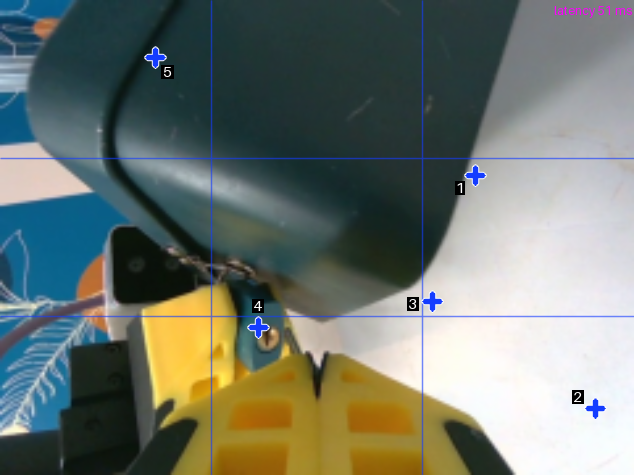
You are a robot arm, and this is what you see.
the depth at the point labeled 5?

about 6.9 centimetres

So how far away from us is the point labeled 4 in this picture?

about 12.0 centimetres

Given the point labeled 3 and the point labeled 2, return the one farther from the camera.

the point labeled 3

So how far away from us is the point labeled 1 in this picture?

about 19.0 centimetres

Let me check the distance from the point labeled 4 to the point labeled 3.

about 15.5 centimetres

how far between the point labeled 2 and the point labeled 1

about 11.0 centimetres

